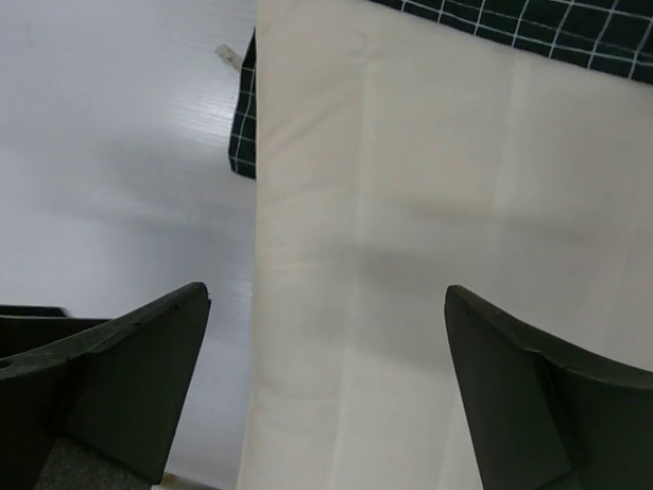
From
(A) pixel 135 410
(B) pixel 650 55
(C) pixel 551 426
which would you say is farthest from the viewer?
(B) pixel 650 55

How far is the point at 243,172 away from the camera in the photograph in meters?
0.320

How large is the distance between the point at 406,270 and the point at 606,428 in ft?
0.798

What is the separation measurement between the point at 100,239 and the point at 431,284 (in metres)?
0.279

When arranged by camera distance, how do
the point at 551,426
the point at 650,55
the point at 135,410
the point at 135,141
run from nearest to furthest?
the point at 551,426, the point at 135,410, the point at 650,55, the point at 135,141

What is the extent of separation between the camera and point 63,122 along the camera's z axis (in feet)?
1.126

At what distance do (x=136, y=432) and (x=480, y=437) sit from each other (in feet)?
0.290

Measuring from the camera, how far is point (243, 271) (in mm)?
339

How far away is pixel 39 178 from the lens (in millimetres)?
361

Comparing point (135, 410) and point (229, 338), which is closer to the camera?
point (135, 410)

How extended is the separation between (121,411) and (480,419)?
9.0 cm

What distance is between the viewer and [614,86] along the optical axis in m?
0.253

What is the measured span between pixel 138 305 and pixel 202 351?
0.069m

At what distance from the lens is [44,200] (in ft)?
1.196

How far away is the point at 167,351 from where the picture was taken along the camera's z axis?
11.8 cm

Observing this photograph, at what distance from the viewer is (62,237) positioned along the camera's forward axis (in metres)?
0.369

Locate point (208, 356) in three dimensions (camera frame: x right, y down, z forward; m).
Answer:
(-0.102, 0.096, 0.364)

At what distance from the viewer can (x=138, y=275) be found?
36.2 cm

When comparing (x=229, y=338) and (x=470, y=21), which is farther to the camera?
(x=229, y=338)

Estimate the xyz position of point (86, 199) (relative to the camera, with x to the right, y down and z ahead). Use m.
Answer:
(-0.202, -0.039, 0.356)

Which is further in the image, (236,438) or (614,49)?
(236,438)

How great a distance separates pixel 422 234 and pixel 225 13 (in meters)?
0.210

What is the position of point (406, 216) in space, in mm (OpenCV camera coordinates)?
(56, -20, 291)
